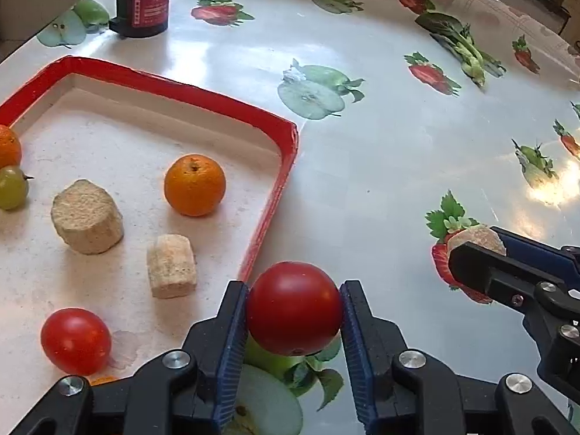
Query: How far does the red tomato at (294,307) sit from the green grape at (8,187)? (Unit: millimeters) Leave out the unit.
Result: 182
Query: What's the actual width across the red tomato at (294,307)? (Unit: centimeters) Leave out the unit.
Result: 3.0
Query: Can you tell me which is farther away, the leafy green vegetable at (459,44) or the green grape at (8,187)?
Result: leafy green vegetable
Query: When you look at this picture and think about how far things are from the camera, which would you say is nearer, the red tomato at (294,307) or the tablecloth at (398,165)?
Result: red tomato
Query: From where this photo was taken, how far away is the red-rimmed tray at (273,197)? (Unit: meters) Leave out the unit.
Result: 0.208
